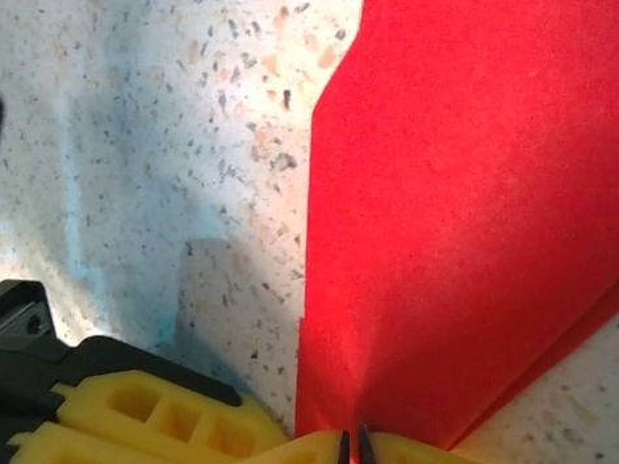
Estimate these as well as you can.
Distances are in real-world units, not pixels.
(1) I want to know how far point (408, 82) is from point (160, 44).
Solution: 8cm
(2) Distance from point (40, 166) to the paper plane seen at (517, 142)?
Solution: 18cm
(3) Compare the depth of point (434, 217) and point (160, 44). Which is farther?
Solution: point (160, 44)
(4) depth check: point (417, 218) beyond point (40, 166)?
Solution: nope
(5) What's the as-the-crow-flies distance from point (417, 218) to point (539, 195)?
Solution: 2cm
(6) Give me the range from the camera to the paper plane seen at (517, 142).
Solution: 6cm
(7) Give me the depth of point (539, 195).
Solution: 6cm
